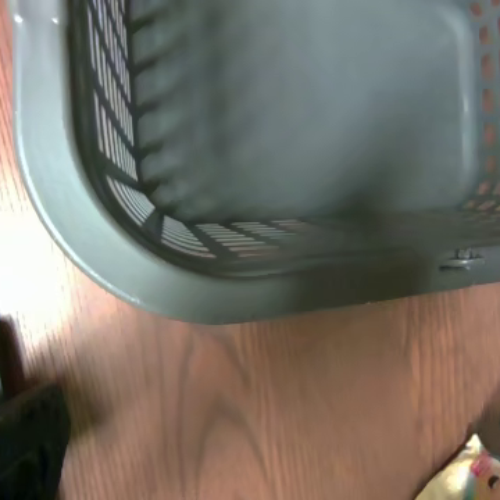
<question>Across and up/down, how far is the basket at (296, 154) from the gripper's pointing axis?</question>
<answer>It's 1.4 cm right and 3.6 cm down in the gripper's frame.</answer>
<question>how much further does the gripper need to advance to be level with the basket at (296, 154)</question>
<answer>Something like 36.0 cm.</answer>
